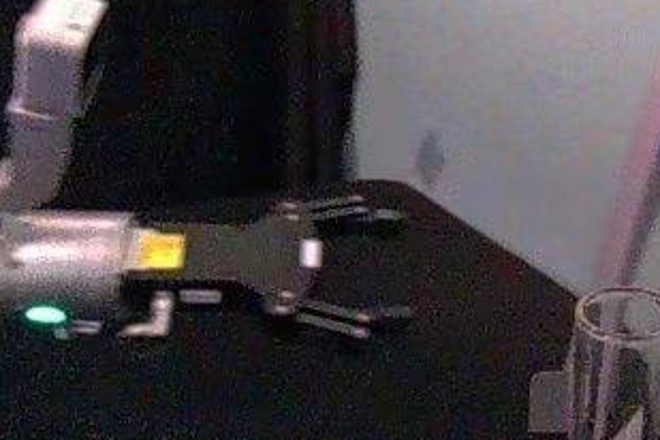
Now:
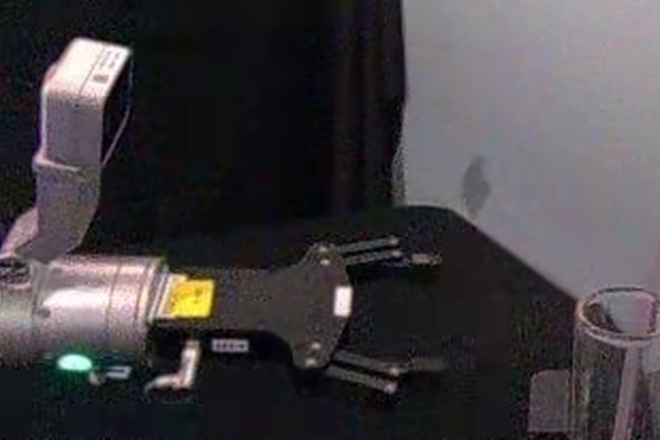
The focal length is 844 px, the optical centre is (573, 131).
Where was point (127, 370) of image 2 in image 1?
[96, 324]
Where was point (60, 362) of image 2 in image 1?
[31, 313]
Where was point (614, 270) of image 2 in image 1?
[571, 229]
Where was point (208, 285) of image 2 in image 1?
[179, 239]
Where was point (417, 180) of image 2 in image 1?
[370, 153]
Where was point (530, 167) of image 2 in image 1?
[486, 137]
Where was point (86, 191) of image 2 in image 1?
[60, 141]
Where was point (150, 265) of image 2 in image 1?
[121, 220]
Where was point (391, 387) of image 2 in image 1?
[361, 332]
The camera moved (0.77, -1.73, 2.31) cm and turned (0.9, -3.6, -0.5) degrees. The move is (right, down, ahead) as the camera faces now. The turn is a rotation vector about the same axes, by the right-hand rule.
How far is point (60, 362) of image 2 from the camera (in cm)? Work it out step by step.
Same point in image 1: (31, 313)
Lens distortion: too large to triangulate
Estimated depth ≈ 41.8 cm
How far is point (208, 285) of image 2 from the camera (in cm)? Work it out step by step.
Same point in image 1: (179, 239)
Lens distortion: small
Without the rotation = (179, 239) rotated by (-0.9, 3.6, 0.5) degrees = (240, 246)
Disparity in y = 246 − 285 = -39 px
Pixels from centre = 246 − 131 = 115 px
Depth = (focal length × move down − pixels from centre × move ahead) ÷ disparity = (844 × (-1.73) − 115 × 2.31) ÷ (-39) = (-1460.12 − 265.65) ÷ (-39) = -1725.77 ÷ (-39) = 44.3 cm
